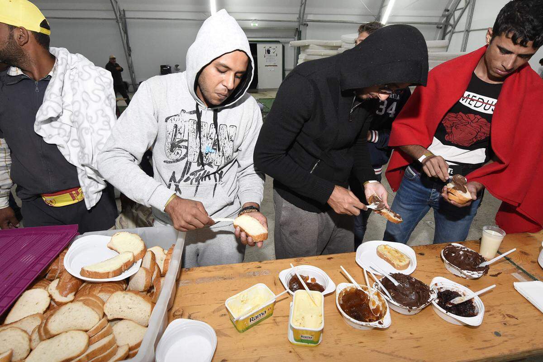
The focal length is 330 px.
How far away does the white plastic container at (403, 307) sit from the point where this was shot?
=> 82.2 centimetres.
distance from camera to the white paper plate at (92, 256)?
=> 93.8 centimetres.
Tell me the distance from the viewpoint to the slice of white bread at (71, 318).
=> 77.6 centimetres.
The plastic butter tub at (305, 316) — depth?
=> 76.3 centimetres.
